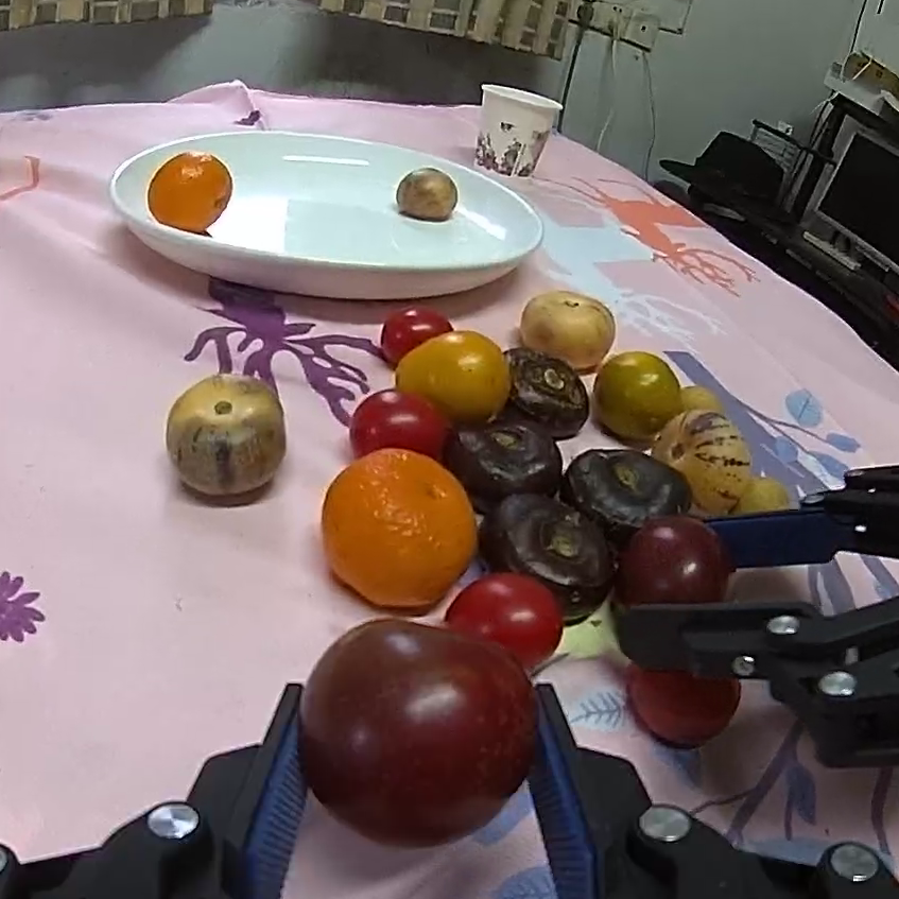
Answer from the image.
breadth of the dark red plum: 0.04 meters.
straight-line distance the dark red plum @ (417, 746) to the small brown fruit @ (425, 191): 0.38 meters.
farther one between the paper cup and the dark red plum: The paper cup.
